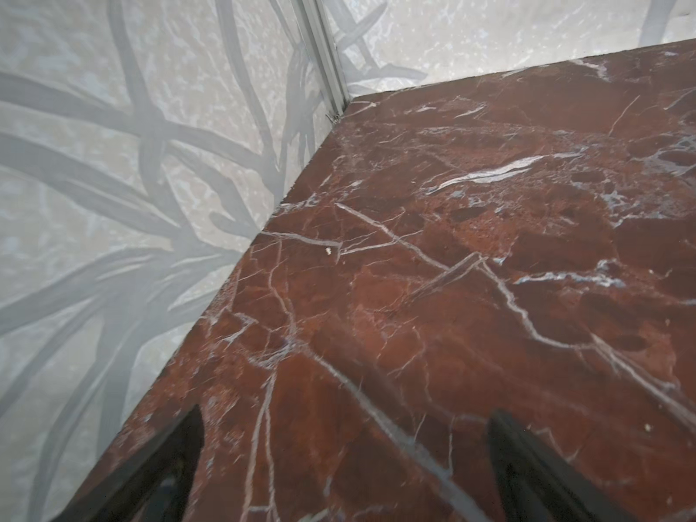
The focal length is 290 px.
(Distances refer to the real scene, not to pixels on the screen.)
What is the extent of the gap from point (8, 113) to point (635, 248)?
1.395ft

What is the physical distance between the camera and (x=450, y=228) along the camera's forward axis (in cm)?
24.0

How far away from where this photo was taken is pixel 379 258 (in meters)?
0.245

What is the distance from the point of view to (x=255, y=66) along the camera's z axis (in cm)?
37.3

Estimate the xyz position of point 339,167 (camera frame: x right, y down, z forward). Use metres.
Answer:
(-0.010, -0.105, 0.352)

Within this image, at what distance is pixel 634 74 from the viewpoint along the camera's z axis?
28.1 centimetres

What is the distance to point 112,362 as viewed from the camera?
0.273m

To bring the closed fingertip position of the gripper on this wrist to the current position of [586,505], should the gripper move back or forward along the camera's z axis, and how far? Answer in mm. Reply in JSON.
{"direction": "back", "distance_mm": 34}

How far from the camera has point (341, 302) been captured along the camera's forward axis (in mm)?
230

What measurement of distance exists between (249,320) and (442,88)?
35.9 centimetres

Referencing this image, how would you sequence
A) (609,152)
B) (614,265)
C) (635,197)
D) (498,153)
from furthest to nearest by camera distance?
(498,153) → (609,152) → (635,197) → (614,265)

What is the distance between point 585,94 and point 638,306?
0.225m

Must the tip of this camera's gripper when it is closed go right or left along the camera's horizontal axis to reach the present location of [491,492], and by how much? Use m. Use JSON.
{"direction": "right", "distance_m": 0.068}

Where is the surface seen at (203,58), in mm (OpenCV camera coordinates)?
(-157, -206, 315)

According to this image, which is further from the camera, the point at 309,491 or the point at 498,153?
the point at 498,153

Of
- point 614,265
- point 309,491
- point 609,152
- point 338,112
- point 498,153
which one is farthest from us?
point 338,112

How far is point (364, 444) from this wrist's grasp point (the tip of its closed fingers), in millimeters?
85

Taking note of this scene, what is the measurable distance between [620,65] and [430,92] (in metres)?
0.190

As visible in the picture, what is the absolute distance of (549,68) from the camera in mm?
334

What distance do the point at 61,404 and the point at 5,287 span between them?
0.331ft

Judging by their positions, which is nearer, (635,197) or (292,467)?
(292,467)

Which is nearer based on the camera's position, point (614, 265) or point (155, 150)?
point (614, 265)

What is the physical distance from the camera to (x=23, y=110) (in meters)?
0.207

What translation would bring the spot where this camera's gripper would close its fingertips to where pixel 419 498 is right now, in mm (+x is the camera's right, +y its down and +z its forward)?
(37, 57, 49)

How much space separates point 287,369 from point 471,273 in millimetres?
145

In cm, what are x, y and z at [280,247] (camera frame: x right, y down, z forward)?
(-6.8, -1.3, 29.6)

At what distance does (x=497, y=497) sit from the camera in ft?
0.443
